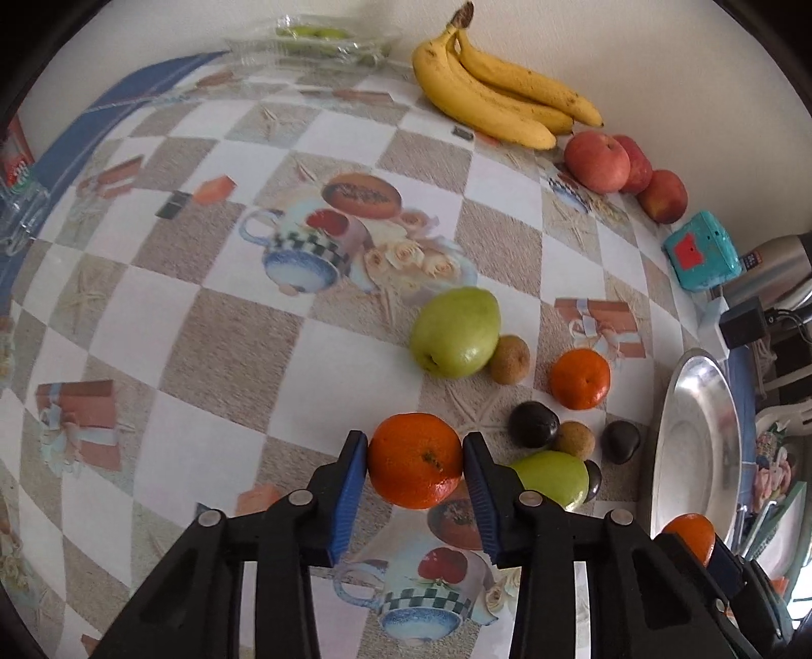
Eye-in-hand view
### When the green fruit near x=556, y=474 is pulled away from the big orange near x=415, y=451, which side of the green fruit near x=556, y=474 goes first, right or left?
right

### In this photo, which edge of the green fruit near x=556, y=474 faces toward the big orange near x=415, y=451: right or left?
left

